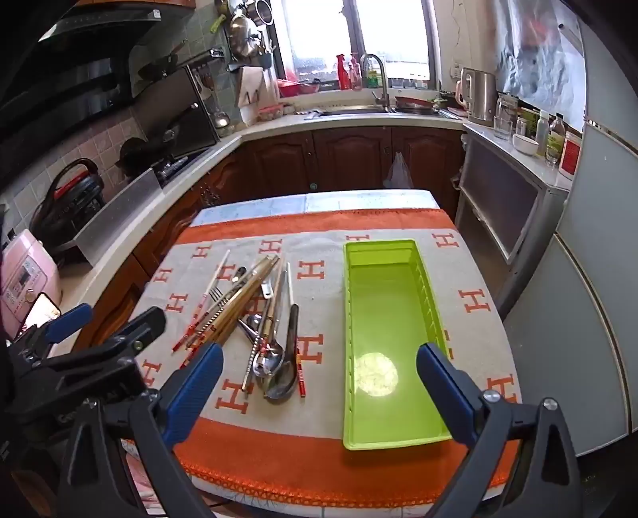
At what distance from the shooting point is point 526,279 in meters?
0.611

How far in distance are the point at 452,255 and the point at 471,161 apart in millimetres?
796

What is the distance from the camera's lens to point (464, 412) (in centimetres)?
6.5

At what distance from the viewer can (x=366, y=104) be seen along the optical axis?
1.262 meters

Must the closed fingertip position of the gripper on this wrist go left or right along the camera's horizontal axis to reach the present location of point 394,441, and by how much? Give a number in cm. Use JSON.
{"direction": "right", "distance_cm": 8.0}

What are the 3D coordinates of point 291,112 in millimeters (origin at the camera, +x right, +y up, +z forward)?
(-178, 1013, 1267)

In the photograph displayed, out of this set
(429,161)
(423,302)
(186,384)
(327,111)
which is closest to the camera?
(186,384)

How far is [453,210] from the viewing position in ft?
3.816

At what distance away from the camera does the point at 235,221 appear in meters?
0.576

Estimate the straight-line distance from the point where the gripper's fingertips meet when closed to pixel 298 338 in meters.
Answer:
0.210

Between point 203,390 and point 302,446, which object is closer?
point 203,390

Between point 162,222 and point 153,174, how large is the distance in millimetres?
164

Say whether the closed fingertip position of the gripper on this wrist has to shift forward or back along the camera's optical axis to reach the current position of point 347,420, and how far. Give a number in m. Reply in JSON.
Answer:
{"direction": "forward", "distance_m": 0.079}

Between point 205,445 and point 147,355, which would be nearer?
point 205,445

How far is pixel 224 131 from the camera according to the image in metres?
1.056

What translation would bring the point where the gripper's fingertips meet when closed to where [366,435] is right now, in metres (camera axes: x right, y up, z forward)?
(0.050, -0.141, 0.096)

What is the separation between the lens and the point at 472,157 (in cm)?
84.5

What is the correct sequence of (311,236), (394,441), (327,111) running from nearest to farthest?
(394,441), (311,236), (327,111)

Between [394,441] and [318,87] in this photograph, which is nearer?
[394,441]

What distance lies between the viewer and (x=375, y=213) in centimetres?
52.0

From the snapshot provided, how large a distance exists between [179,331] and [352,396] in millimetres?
302

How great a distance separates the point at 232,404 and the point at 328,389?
127 millimetres

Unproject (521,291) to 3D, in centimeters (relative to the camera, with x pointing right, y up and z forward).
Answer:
(71.8, -5.9, 65.1)

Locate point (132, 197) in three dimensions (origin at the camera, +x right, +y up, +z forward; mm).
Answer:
(-522, 214, 504)

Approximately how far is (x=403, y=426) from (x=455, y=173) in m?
1.209

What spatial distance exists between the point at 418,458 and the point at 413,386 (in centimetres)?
9.1

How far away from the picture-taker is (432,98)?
114.5cm
